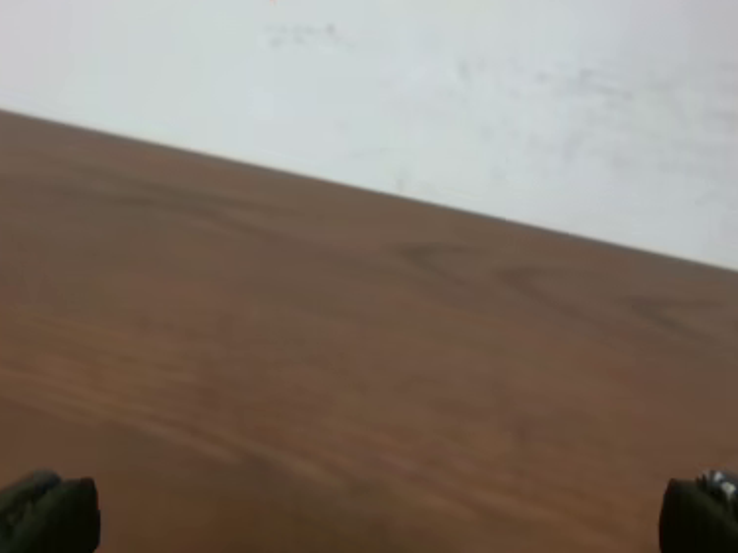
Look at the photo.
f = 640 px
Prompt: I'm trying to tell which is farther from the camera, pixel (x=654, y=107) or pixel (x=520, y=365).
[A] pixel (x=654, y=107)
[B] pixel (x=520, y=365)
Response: A

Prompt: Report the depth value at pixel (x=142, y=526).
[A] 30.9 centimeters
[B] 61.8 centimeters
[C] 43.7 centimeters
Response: A

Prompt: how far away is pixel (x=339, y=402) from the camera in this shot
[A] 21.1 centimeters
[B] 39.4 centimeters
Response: B

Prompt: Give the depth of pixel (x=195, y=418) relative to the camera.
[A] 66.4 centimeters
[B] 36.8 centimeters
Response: B

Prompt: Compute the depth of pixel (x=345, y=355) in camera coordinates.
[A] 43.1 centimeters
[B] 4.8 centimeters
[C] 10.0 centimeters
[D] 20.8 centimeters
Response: A

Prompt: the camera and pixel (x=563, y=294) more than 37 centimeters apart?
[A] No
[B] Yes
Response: B

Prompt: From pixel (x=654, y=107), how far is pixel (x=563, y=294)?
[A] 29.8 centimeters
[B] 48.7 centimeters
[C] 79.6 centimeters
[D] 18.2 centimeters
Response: D

